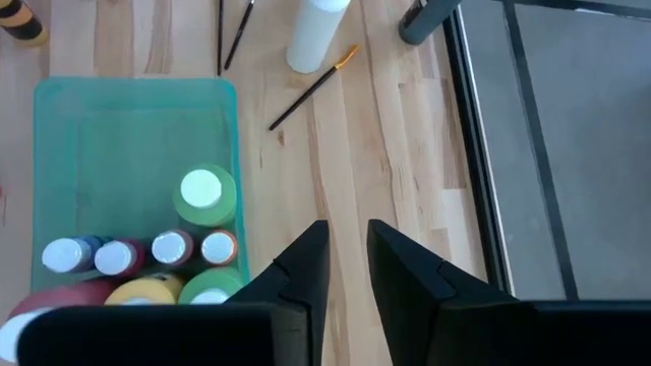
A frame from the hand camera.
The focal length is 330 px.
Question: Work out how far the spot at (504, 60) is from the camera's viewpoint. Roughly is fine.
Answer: Close to 169 centimeters.

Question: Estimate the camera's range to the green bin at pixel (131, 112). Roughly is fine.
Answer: About 39 centimeters from the camera.

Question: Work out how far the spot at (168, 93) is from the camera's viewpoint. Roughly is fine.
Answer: The camera is 38 centimeters from the spot at (168, 93).

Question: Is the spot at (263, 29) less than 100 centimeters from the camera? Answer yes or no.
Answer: yes

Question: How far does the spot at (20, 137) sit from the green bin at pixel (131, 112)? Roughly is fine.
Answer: Around 11 centimeters, point to point.

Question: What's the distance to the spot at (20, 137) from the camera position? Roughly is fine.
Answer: The depth is 35 centimeters.

